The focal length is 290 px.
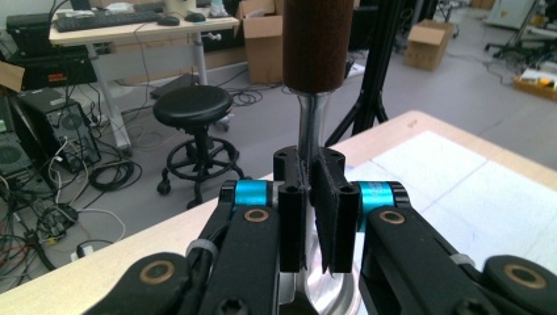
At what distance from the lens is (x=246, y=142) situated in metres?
1.729

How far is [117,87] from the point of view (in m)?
2.255

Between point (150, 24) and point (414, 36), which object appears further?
point (414, 36)

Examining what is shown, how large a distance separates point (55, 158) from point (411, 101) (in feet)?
7.619

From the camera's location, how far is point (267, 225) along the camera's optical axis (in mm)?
66

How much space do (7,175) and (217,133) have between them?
3.254 ft

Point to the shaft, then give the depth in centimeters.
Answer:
(309, 124), 9.5 centimeters

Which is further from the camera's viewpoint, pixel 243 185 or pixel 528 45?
pixel 528 45

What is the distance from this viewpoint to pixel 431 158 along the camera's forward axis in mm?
545

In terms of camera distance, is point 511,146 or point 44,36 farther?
point 44,36

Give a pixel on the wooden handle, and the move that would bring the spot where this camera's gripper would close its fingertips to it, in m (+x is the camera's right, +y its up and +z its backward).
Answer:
(315, 45), offset (0.001, 0.040, 0.031)

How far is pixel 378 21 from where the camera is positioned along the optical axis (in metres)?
1.292

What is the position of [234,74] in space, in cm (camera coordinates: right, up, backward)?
(-39.7, 74.9, -255.6)

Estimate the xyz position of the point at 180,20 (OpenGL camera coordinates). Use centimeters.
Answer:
(-47.2, 66.0, -136.3)

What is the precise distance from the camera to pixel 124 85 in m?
2.276

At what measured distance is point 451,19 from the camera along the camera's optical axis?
433.1 centimetres

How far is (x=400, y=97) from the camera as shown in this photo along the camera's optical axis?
2316 millimetres

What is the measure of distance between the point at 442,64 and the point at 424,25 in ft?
1.632

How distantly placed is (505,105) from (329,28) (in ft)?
9.244
